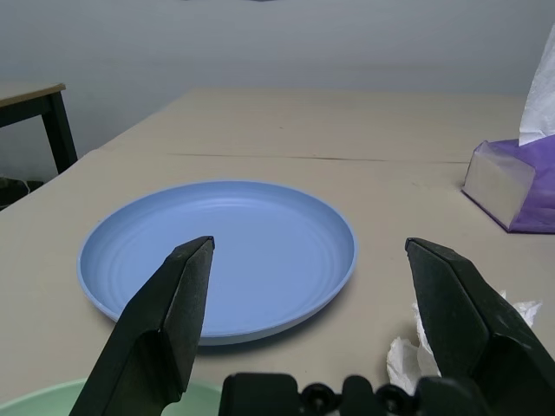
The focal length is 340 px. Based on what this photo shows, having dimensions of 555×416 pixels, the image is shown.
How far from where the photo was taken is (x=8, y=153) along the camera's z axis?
5.282 feet

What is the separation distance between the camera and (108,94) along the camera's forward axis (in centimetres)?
137.1

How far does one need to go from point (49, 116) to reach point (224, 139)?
77.1 centimetres

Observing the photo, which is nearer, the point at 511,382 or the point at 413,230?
the point at 511,382

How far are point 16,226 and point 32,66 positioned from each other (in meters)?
1.398

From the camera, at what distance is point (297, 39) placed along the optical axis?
44.26 inches

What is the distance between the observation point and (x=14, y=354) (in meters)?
0.183

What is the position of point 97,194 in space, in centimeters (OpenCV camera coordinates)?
(-19.4, -1.7, 36.1)

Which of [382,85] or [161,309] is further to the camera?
[382,85]

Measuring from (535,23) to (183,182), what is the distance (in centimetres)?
122.3

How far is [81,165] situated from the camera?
17.26 inches

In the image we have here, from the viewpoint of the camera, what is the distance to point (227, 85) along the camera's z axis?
1.256m

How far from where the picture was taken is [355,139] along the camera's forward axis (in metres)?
0.556

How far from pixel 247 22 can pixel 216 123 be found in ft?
2.220

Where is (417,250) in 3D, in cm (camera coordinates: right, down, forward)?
(4.6, 1.3, 11.1)

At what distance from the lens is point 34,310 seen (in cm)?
21.2

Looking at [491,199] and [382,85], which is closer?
[491,199]

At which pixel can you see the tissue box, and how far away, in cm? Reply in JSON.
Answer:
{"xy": [519, 184], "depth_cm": 29.1}
